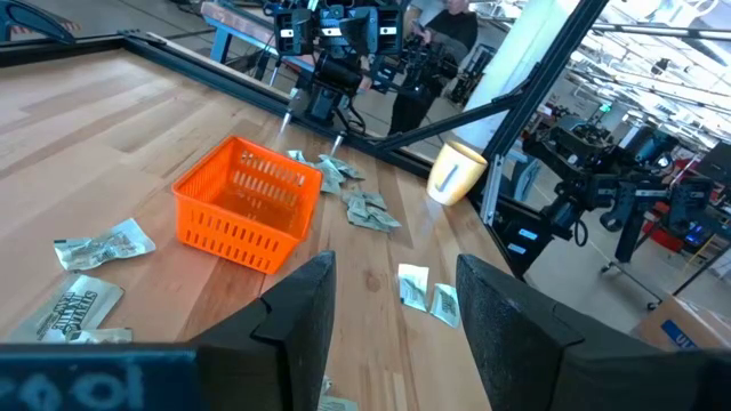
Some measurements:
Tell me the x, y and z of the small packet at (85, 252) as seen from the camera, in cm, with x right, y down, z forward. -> -21.0, 3.2, 27.2
